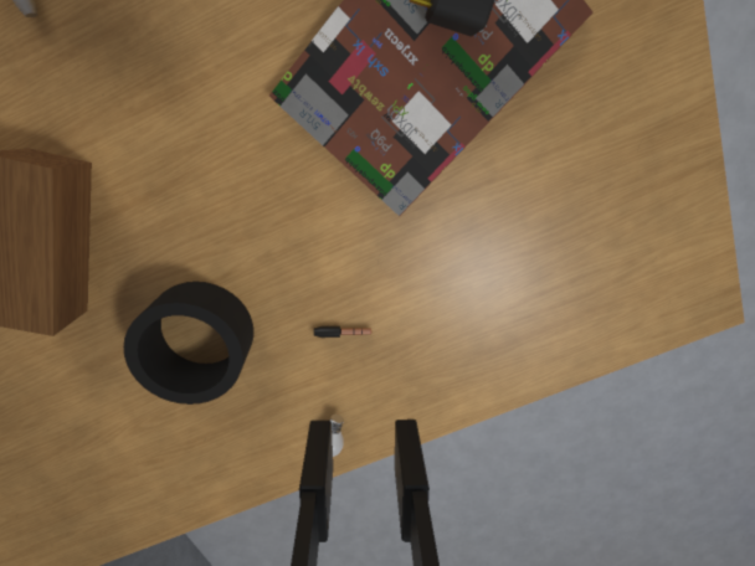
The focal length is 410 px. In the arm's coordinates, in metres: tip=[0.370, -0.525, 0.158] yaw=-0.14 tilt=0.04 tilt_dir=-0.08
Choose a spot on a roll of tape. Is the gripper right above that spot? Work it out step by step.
Roll of tape: at (171, 366)
Where the gripper would land: (349, 239)
Gap right in the picture: about -0.169 m
Gap up in the picture: about -0.115 m
Picture right, in the arm's axes = (cos(yaw), sin(yaw)) = (cos(-0.14), sin(-0.14)) = (0.990, -0.140)
Picture up, in the arm's axes = (-sin(yaw), cos(yaw)) = (0.140, 0.990)
Move = gap right * picture right + gap up * picture up = -0.169 * (0.990, -0.140) + (-0.115) * (0.140, 0.990) = (-0.183, -0.090) m
New position = tip + move = (0.370, -0.525) + (-0.183, -0.090) = (0.187, -0.615) m
Length of the move = sqrt((-0.183)^2 + (-0.090)^2) = 0.204 m
Lined up (within 0.02 m)? 0.204 >= 0.02, so no
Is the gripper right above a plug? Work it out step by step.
Plug: at (339, 332)
Where the gripper would land: (349, 239)
Gap right in the picture: about -0.012 m
Gap up in the picture: about -0.088 m
Picture right, in the arm's axes = (cos(yaw), sin(yaw)) = (cos(-0.14), sin(-0.14)) = (0.990, -0.140)
Picture up, in the arm's axes = (-sin(yaw), cos(yaw)) = (0.140, 0.990)
Move = gap right * picture right + gap up * picture up = -0.012 * (0.990, -0.140) + (-0.088) * (0.140, 0.990) = (-0.024, -0.085) m
New position = tip + move = (0.370, -0.525) + (-0.024, -0.085) = (0.346, -0.610) m
Length of the move = sqrt((-0.024)^2 + (-0.085)^2) = 0.088 m
Lined up (within 0.02 m)? 0.088 >= 0.02, so no
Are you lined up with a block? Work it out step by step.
Block: at (36, 238)
Where the gripper would land: (349, 239)
Gap right in the picture: about -0.237 m
Gap up in the picture: about 0.018 m
Picture right, in the arm's axes = (cos(yaw), sin(yaw)) = (cos(-0.14), sin(-0.14)) = (0.990, -0.140)
Picture up, in the arm's axes = (-sin(yaw), cos(yaw)) = (0.140, 0.990)
Move = gap right * picture right + gap up * picture up = -0.237 * (0.990, -0.140) + 0.018 * (0.140, 0.990) = (-0.232, 0.051) m
New position = tip + move = (0.370, -0.525) + (-0.232, 0.051) = (0.138, -0.474) m
Length of the move = sqrt((-0.232)^2 + 0.051^2) = 0.238 m
Lined up (within 0.02 m)? 0.238 >= 0.02, so no
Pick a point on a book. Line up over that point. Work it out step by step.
Book: at (421, 72)
Where the gripper would land: (349, 239)
Gap right in the picture: about 0.057 m
Gap up in the picture: about 0.134 m
Picture right, in the arm's axes = (cos(yaw), sin(yaw)) = (cos(-0.14), sin(-0.14)) = (0.990, -0.140)
Picture up, in the arm's axes = (-sin(yaw), cos(yaw)) = (0.140, 0.990)
Move = gap right * picture right + gap up * picture up = 0.057 * (0.990, -0.140) + 0.134 * (0.140, 0.990) = (0.075, 0.125) m
New position = tip + move = (0.370, -0.525) + (0.075, 0.125) = (0.445, -0.400) m
Length of the move = sqrt(0.075^2 + 0.125^2) = 0.146 m
Lined up before moving (within 0.02 m)? 0.146 >= 0.02, so no
